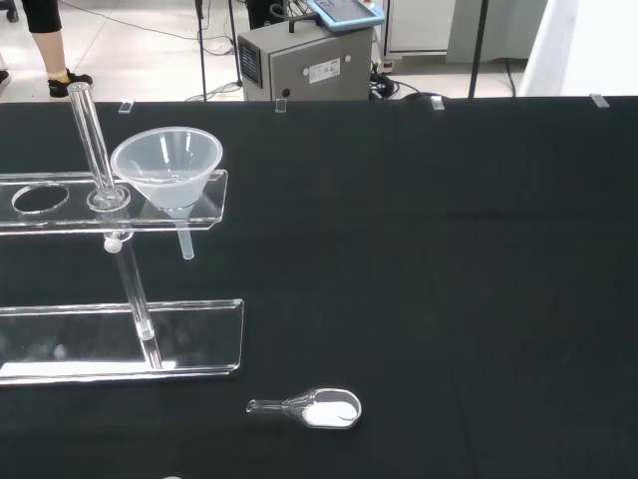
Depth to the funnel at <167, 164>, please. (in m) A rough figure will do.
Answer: 0.52
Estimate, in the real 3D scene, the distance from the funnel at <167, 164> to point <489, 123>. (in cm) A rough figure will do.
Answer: 64
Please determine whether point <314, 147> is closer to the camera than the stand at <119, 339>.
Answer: Nope.
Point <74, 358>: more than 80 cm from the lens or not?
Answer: Nope.
